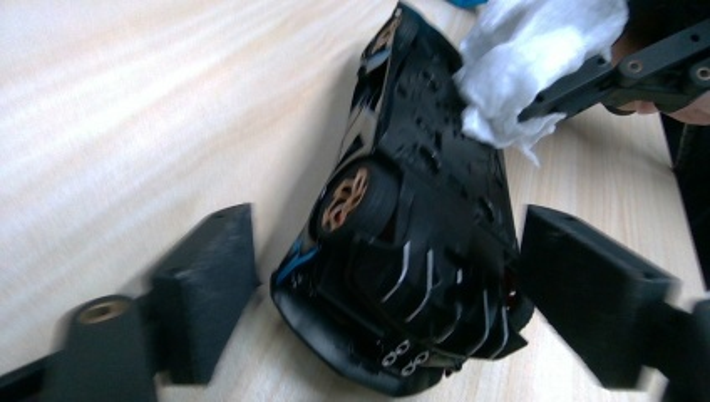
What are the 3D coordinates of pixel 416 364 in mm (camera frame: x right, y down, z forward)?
(14, 36, 81)

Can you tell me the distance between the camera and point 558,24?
12.4 cm

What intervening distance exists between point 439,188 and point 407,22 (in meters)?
0.076

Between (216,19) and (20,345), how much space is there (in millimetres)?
131

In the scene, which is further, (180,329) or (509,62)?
(509,62)

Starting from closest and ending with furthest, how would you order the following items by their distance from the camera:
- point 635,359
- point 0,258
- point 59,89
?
1. point 635,359
2. point 0,258
3. point 59,89

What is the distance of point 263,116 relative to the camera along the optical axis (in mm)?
137

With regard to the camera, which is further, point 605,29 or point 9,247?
point 605,29

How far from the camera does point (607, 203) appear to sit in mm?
220

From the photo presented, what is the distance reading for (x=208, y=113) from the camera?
0.127m

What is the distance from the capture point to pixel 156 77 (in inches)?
4.93

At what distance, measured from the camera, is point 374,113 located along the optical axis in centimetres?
9.9

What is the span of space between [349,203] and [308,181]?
5.4 cm

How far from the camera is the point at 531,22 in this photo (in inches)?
4.92

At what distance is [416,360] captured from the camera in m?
0.079

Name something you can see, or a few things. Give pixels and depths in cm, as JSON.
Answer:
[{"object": "black toy car", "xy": [419, 210], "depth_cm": 8.2}]

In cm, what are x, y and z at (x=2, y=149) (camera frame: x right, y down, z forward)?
(-9.2, -1.3, 9.4)

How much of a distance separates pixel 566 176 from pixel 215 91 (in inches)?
7.75
